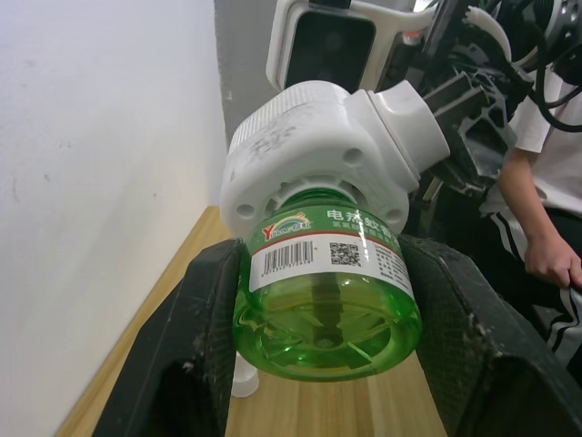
What's the depth of the green liquid bottle located at column 327, row 314 in this frame (inches)? Answer in a sentence. That's 2.8 inches.
What distance is the surface at column 438, row 67 from the camera at (inches)? Tell me briefly. Roughly 6.0 inches from the viewpoint.
How far does the camera sit from the surface at column 415, row 33 (inches)? Answer in a sentence. The depth is 6.2 inches.
If I'm looking through this camera, how far away is the surface at column 323, row 237 (inches)? Answer in a sentence. The surface at column 323, row 237 sits about 3.0 inches away.
From the camera, how far is the surface at column 395, row 188 (inches)? Answer in a sentence. The camera is 4.1 inches from the surface at column 395, row 188.
The surface at column 450, row 35 or the surface at column 244, row 271, farther from camera? Answer in a sentence. The surface at column 450, row 35 lies farther out.
Looking at this photo, what's the depth of the surface at column 267, row 312 (inches)? Tell me briefly. Somewhere near 2.9 inches.
How far is the green liquid bottle located at column 327, row 314 to the surface at column 267, row 312 (inches)? Tell me briefly. About 0.5 inches, straight-line.
